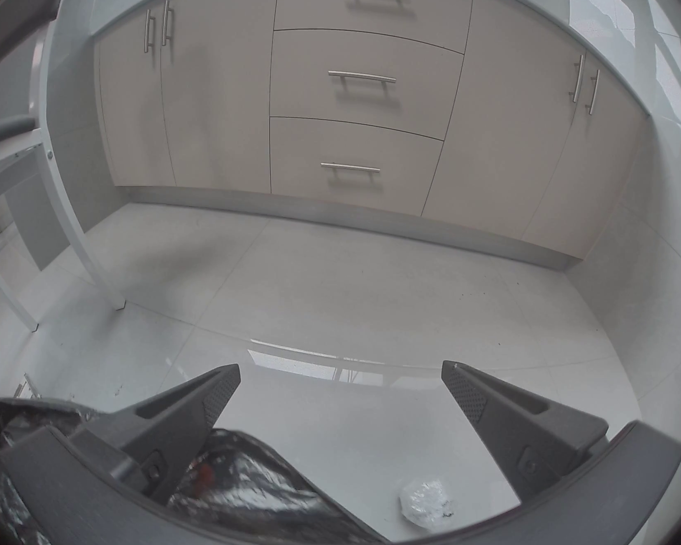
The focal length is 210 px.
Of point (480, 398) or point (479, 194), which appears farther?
point (479, 194)

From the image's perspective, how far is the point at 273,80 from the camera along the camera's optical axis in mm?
386

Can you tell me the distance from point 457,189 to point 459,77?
290 millimetres

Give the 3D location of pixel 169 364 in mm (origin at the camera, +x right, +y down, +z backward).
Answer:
(-304, 169, -301)

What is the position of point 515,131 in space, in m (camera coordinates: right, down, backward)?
(0.457, -0.358, -0.385)

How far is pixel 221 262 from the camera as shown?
51.5 cm

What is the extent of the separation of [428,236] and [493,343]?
15.72 inches

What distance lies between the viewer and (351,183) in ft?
1.81

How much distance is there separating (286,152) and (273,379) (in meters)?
0.53

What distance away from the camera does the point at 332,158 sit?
51.2cm

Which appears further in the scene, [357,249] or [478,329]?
[357,249]

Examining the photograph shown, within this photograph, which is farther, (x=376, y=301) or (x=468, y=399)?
(x=376, y=301)

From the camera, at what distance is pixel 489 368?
0.37 m

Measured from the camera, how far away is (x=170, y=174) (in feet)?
1.86

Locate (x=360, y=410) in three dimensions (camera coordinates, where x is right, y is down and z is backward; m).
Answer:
(0.032, 0.217, -0.304)

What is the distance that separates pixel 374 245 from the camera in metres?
0.65

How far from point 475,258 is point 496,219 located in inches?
6.32

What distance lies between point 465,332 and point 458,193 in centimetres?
37.1

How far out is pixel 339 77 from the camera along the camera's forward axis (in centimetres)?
37.6

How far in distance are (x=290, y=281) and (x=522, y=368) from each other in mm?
574

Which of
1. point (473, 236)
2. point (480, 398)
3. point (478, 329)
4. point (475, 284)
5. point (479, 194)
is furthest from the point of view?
point (473, 236)

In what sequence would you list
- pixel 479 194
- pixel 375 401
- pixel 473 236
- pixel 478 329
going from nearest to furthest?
pixel 375 401 → pixel 478 329 → pixel 479 194 → pixel 473 236

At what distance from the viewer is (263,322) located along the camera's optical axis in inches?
15.98
